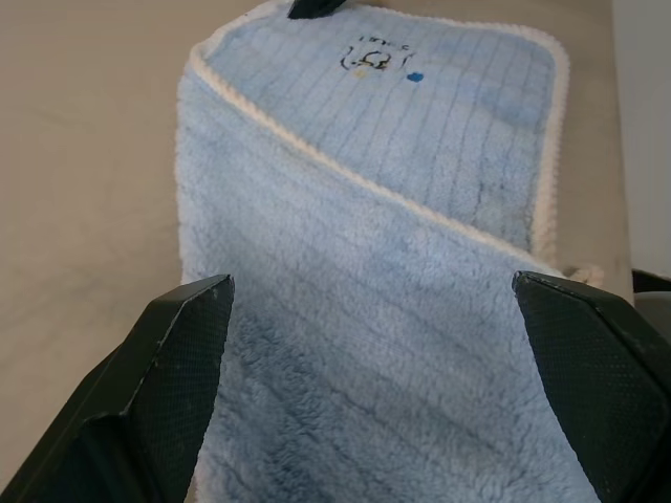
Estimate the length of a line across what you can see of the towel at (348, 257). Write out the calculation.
Actual span ~ 14.3 cm
Endpoints: (184, 269), (551, 243)
Apparent span = sqrt((551 - 184)**2 + (269 - 243)**2) = 368 px
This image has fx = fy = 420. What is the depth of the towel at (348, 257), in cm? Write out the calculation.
Depth = focal length * actual span / apparent span = 420 * 14.3 / 368 = 16.3 cm
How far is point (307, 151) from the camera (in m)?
0.18
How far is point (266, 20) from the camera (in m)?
0.28
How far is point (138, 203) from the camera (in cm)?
17.4
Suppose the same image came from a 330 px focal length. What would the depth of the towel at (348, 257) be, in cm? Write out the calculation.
Depth = focal length * actual span / apparent span = 330 * 14.3 / 368 = 12.8 cm
